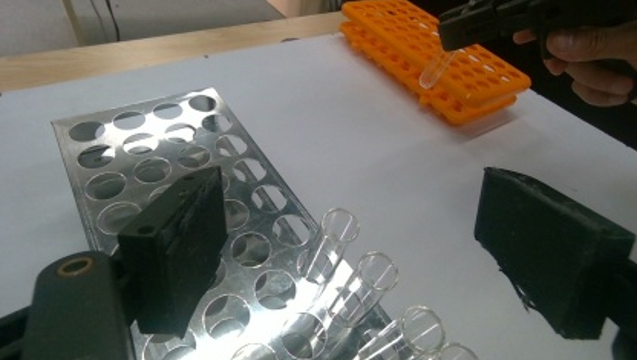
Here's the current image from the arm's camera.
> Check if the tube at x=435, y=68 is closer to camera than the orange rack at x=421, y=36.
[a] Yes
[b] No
[a]
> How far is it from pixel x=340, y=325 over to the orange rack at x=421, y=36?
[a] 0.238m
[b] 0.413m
[b]
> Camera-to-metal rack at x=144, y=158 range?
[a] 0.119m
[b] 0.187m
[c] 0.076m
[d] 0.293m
[b]
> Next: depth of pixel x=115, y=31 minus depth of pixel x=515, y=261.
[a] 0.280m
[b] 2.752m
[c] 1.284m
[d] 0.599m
[c]
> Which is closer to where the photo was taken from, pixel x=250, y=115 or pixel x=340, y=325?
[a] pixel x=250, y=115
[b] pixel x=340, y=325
[b]
